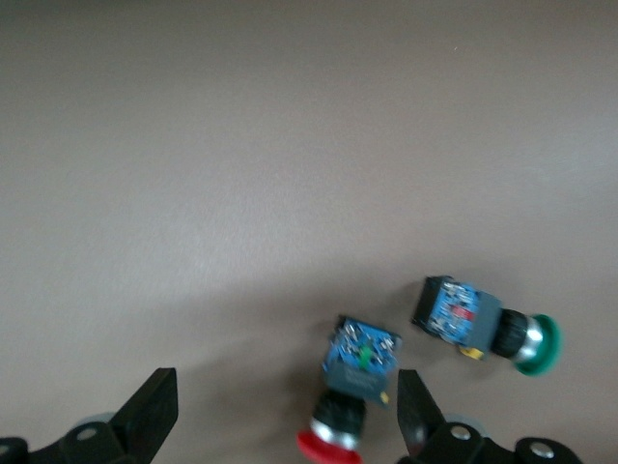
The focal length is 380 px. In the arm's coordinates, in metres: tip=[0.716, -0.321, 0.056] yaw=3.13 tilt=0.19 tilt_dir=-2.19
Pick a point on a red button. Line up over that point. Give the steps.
Red button: pixel (330, 449)
Where the gripper would land: (283, 344)
Error right in the picture ≈ 0.025 m
Error up in the picture ≈ -0.054 m
Picture right, in the arm's axes = (cos(yaw), sin(yaw)) = (cos(3.13), sin(3.13)) = (-1.000, 0.012)
Picture up, in the arm's axes = (-sin(yaw), cos(yaw)) = (-0.012, -1.000)
Move = error right × picture right + error up × picture up = 0.025 × (-1.000, 0.012) + (-0.054) × (-0.012, -1.000) = (-0.024, 0.054) m
New position = tip + move = (0.716, -0.321) + (-0.024, 0.054) = (0.692, -0.267) m
Length of the move = √((-0.024)² + 0.054²) = 0.059 m
Lined up to begin with (within 0.02 m)? 0.059 ≥ 0.02, so no
